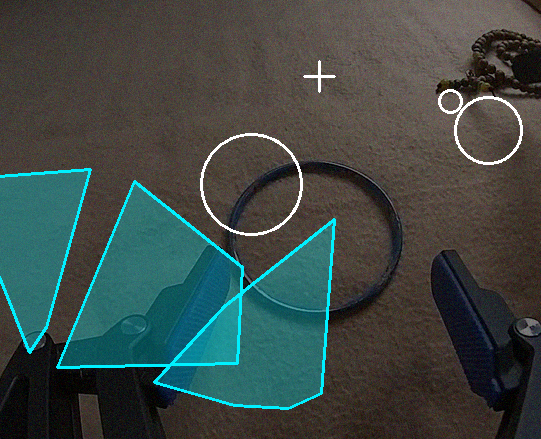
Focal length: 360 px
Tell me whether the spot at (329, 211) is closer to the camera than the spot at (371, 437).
no
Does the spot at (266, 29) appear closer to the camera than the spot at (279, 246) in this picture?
no
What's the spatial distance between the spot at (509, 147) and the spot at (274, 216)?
13.1 centimetres
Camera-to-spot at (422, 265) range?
13.8 centimetres
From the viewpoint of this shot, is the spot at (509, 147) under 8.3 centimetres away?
no
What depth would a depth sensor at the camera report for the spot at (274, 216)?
15.3 centimetres
